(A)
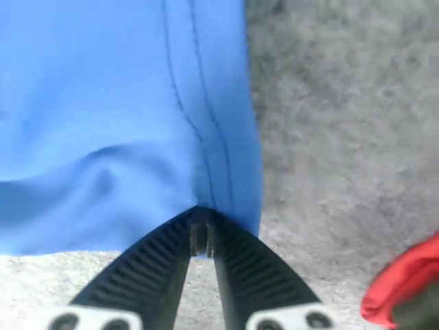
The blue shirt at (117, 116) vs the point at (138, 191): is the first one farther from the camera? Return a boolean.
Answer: False
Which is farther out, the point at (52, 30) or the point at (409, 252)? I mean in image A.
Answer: The point at (409, 252) lies farther out.
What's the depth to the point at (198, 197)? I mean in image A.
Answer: Close to 0.123m.
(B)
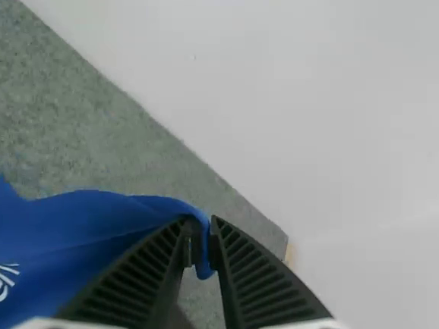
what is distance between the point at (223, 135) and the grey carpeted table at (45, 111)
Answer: 0.246m
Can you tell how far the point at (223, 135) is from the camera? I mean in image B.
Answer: Looks like 0.536m.
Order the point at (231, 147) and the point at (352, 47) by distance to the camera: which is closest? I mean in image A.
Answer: It's the point at (352, 47).
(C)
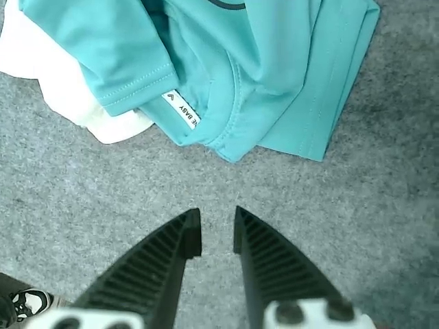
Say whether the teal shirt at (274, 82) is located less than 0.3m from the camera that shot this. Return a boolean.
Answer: True
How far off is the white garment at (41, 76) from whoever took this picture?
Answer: I'd say 0.218m.
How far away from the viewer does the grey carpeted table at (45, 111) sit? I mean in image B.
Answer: The grey carpeted table at (45, 111) sits about 0.402m away.
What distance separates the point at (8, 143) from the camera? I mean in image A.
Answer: It's about 0.111m away.
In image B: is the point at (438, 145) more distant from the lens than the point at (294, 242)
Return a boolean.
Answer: False
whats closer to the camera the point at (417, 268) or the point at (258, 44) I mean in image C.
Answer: The point at (258, 44) sits closer.
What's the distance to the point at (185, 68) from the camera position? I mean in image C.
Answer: The point at (185, 68) sits about 0.220m away.
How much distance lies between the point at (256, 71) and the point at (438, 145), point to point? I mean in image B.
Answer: They're about 0.248m apart.
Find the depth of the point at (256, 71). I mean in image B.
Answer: I'd estimate 0.437m.
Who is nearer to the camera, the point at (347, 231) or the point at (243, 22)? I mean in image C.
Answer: Going with the point at (243, 22).
